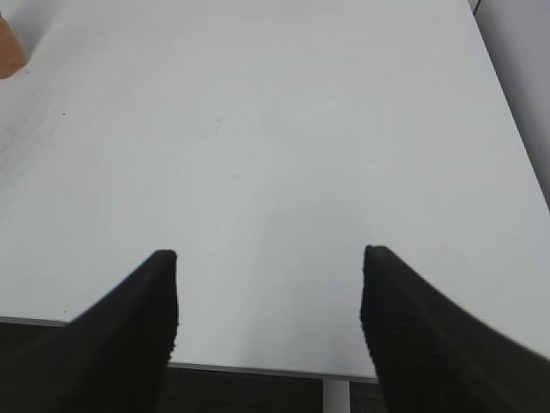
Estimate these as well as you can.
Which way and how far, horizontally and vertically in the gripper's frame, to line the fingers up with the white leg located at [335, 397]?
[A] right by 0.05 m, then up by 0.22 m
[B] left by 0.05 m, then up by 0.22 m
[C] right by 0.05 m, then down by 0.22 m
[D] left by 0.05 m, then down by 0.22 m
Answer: [C] right by 0.05 m, then down by 0.22 m
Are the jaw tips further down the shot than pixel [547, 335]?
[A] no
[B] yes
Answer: [A] no
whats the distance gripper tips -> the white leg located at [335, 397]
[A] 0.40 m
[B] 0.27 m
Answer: [B] 0.27 m
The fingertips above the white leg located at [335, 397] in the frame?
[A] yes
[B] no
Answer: [A] yes
